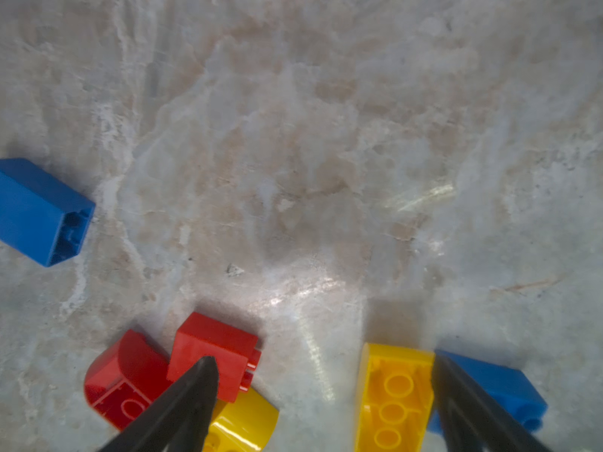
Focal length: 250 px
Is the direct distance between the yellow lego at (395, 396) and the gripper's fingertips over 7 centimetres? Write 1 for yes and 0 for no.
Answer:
0
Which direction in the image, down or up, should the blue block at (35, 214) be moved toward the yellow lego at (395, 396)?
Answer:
down
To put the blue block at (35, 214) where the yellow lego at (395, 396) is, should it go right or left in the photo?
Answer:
right
